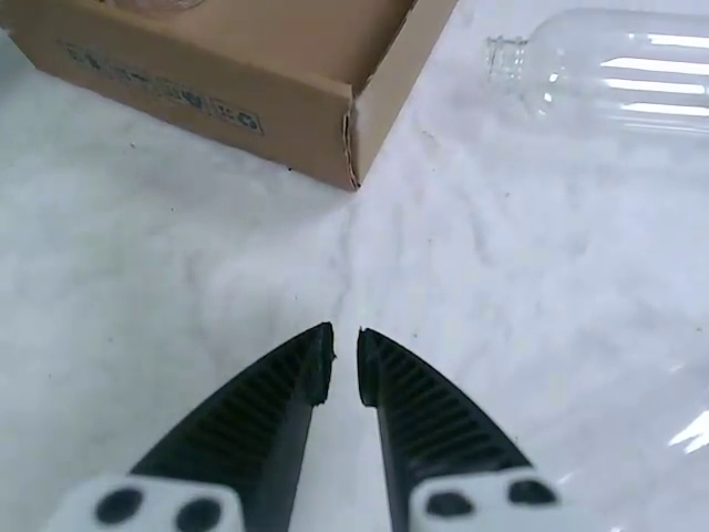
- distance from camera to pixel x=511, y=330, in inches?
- 6.9 in
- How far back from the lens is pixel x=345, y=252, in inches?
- 7.4 in
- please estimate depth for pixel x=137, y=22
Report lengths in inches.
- 6.4 in
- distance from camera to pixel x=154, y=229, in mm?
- 190 mm
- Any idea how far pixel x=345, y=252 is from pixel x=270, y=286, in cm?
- 3.0 cm
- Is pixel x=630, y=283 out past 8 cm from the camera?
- yes
